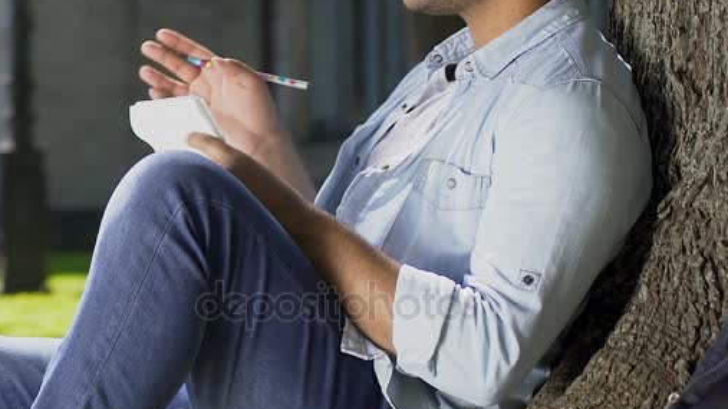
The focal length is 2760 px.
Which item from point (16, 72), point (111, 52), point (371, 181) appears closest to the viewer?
point (371, 181)

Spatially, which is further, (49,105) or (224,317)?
(49,105)

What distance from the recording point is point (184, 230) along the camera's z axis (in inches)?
179

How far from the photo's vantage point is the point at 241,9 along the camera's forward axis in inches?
1111

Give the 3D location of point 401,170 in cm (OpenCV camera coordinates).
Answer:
(7, -7, 531)

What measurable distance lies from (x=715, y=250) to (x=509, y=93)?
0.54 m

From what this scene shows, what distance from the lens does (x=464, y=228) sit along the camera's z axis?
4.95 meters

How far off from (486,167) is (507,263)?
15.0 inches

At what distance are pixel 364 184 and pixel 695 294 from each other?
1.05 meters

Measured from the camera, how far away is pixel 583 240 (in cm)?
453

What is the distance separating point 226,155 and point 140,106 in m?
0.27

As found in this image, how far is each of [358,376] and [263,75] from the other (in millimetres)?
1239

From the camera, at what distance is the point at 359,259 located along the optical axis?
475cm

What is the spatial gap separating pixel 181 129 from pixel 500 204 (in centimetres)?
70

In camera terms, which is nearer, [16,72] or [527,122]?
[527,122]

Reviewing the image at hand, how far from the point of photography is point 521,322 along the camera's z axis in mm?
4545

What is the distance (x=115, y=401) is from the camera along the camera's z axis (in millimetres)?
4581

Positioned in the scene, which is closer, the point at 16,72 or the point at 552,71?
the point at 552,71

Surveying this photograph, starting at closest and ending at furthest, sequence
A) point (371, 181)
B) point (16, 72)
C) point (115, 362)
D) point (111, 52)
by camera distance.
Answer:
1. point (115, 362)
2. point (371, 181)
3. point (16, 72)
4. point (111, 52)

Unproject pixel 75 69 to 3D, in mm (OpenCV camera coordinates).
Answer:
(-3100, -1450, 29602)

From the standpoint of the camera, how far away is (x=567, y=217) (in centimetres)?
450

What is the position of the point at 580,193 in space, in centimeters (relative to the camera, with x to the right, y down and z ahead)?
(35, -2, 451)

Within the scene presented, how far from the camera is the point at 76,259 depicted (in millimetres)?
25287
